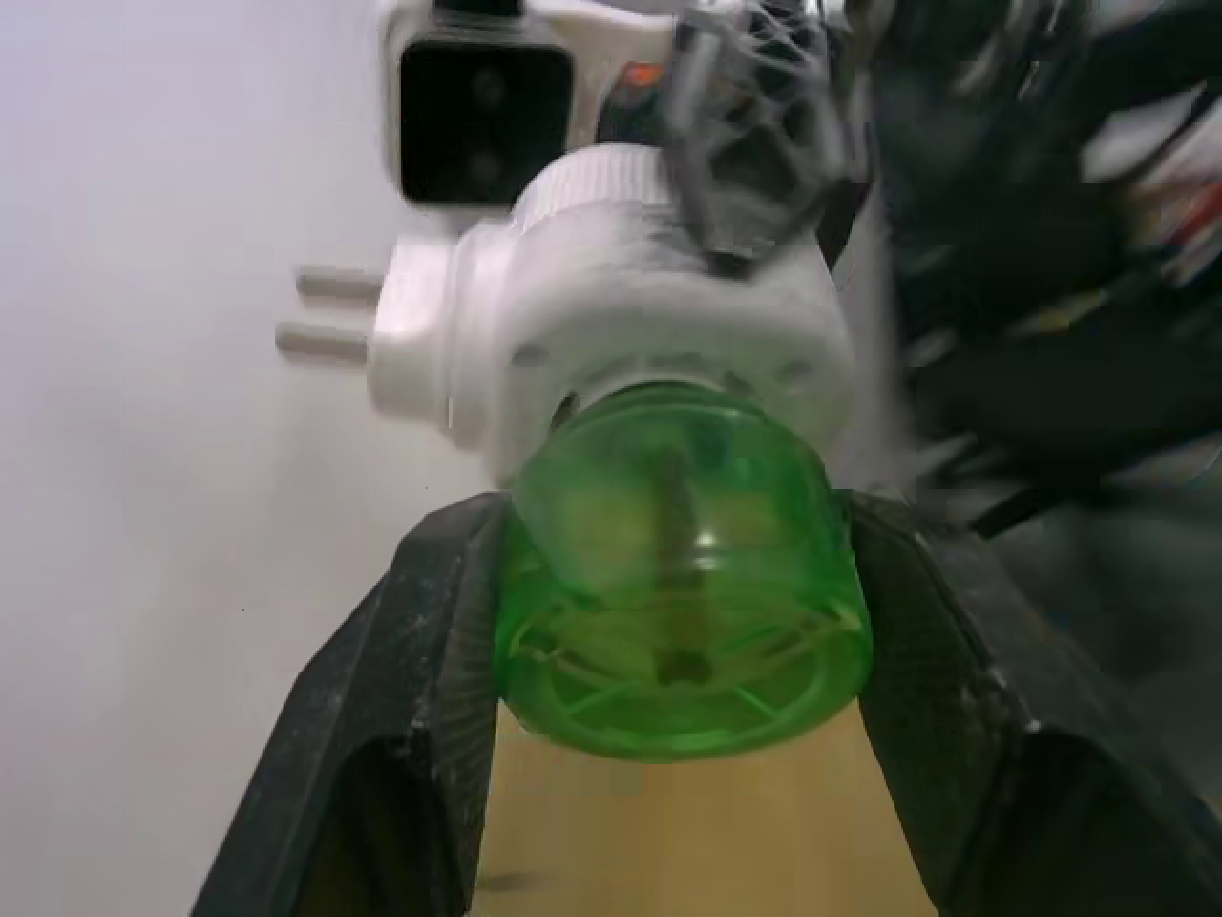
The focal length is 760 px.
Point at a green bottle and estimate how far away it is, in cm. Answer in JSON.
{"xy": [671, 577], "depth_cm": 7.1}
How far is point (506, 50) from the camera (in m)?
0.158
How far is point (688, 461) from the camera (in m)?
0.081
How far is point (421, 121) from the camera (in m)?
0.166
